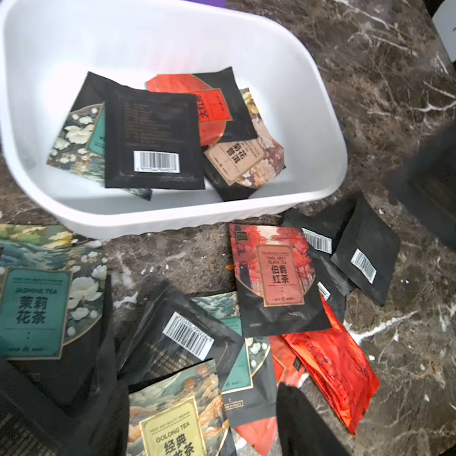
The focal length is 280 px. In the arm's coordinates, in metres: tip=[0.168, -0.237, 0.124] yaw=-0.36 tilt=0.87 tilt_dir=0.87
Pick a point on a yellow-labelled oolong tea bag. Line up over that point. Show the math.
Yellow-labelled oolong tea bag: at (175, 443)
Where the gripper would land: (153, 372)
Gap right in the image ≈ 0.017 m
Gap up in the image ≈ -0.040 m
Image right, in the arm's axes = (cos(yaw), sin(yaw)) = (cos(-0.36), sin(-0.36)) = (0.936, -0.352)
Image up, in the arm's axes = (-sin(yaw), cos(yaw)) = (0.352, 0.936)
Move = gap right · image right + gap up · image up = 0.017 · (0.936, -0.352) + (-0.040) · (0.352, 0.936) = (0.002, -0.043) m
Goal = tip + move = (0.168, -0.237) + (0.002, -0.043) = (0.170, -0.280) m
Length of the move = √(0.002² + (-0.043)²) = 0.043 m
Already lined up (within 0.02 m)? 0.043 ≥ 0.02, so no
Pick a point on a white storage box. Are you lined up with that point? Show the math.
White storage box: at (33, 95)
Where the gripper would land: (153, 372)
Gap right in the image ≈ -0.099 m
Gap up in the image ≈ 0.178 m
Image right, in the arm's axes = (cos(yaw), sin(yaw)) = (cos(-0.36), sin(-0.36)) = (0.936, -0.352)
Image up, in the arm's axes = (-sin(yaw), cos(yaw)) = (0.352, 0.936)
Move = gap right · image right + gap up · image up = -0.099 · (0.936, -0.352) + 0.178 · (0.352, 0.936) = (-0.030, 0.201) m
Goal = tip + move = (0.168, -0.237) + (-0.030, 0.201) = (0.138, -0.036) m
Length of the move = √((-0.030)² + 0.201²) = 0.203 m
Lined up (within 0.02 m)? 0.203 ≥ 0.02, so no
